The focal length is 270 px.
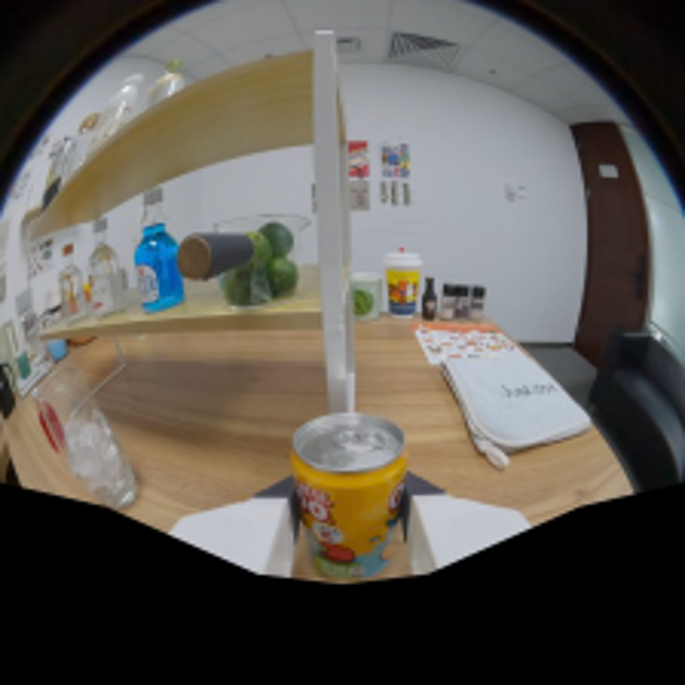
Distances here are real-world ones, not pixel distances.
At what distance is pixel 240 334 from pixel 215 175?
1.88m

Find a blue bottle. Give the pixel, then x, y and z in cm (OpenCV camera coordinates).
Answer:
[157, 264], at (-13.4, -5.8, 15.3)

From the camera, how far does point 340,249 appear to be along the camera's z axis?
4.93 inches

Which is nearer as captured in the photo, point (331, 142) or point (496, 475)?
point (331, 142)

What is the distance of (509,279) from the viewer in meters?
1.84

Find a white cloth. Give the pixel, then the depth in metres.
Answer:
(515, 402), 0.270 metres

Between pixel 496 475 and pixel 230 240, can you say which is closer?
pixel 230 240

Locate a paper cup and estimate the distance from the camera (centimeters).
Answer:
(402, 285), 55.8 centimeters

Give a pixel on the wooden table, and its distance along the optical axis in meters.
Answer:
(230, 402), 0.327 meters

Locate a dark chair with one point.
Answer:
(652, 402)

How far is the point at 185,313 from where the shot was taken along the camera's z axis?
15.7 centimetres

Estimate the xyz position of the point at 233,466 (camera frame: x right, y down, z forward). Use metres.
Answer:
(-0.107, 0.121, 0.229)

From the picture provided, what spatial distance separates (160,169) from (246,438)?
348mm

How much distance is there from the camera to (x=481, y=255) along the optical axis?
178.8cm

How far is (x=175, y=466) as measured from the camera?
0.713ft

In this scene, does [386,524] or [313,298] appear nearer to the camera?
[386,524]

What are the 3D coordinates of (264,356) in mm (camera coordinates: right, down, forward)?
(-136, 21, 452)

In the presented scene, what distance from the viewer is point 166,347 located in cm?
50.5

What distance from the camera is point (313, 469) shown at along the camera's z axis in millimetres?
86

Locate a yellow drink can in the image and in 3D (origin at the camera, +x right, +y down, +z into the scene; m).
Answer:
(350, 487), at (0.003, 0.049, 0.082)

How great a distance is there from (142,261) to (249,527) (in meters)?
0.19

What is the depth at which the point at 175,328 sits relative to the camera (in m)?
0.15

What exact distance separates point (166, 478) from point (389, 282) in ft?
1.78
